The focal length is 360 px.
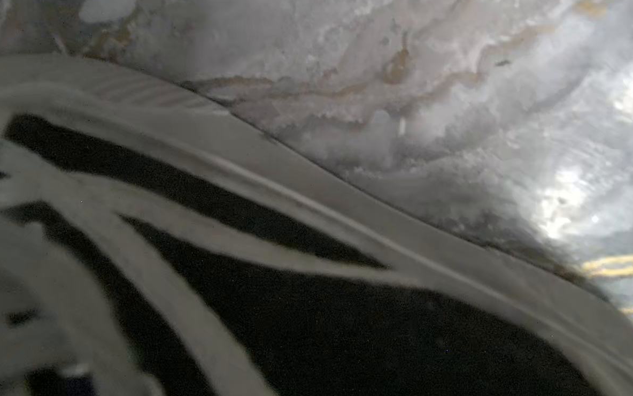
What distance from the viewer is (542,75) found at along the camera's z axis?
0.091m

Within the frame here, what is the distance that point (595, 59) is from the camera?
0.284ft

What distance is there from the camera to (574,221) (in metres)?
0.103

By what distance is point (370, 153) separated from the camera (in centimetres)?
11.0

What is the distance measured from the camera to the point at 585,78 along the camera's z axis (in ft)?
0.292

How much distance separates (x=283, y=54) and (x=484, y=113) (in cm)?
6.2

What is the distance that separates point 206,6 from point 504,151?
9.8 centimetres

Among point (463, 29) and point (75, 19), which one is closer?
point (463, 29)

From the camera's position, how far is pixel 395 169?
0.361ft

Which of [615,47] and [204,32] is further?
[204,32]

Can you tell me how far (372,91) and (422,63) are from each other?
0.053 feet

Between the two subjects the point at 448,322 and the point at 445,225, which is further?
the point at 445,225

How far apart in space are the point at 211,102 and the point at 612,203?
125mm

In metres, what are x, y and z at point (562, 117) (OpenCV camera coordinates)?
(0.070, -0.021, 0.094)

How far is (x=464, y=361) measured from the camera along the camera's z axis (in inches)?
3.12

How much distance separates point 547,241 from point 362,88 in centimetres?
7.2

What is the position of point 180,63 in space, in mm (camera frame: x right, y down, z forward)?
(-43, -40, 114)

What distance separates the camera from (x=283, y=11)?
102 mm

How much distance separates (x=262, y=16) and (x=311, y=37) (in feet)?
0.052

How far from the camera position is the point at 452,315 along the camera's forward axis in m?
0.088

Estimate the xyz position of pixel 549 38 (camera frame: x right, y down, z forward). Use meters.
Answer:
(0.063, -0.040, 0.088)
